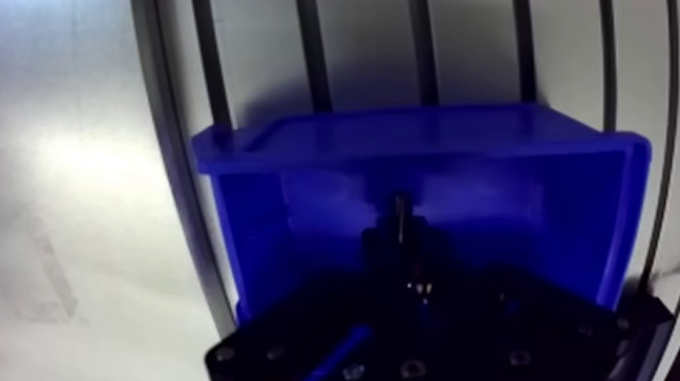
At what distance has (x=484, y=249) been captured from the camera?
203 mm

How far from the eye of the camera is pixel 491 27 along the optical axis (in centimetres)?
16.5

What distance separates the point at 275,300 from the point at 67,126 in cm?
14.8

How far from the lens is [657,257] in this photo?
20.3 cm

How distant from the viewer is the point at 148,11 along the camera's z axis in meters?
0.165

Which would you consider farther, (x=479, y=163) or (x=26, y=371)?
(x=26, y=371)

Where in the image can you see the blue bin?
(411, 129)

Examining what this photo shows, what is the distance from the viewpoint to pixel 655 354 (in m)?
0.197

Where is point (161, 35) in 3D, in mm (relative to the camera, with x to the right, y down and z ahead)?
(-88, -77, 175)

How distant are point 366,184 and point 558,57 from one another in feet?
0.379

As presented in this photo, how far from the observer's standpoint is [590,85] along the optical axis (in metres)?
0.170

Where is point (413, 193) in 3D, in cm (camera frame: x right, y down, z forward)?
(3.6, 0.2, 19.5)

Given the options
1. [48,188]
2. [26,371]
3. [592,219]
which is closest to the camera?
[592,219]

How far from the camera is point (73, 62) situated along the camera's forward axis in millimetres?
168

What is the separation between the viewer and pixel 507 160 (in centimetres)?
18.5

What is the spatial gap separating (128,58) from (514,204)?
205 mm

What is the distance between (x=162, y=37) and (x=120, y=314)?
0.175 metres
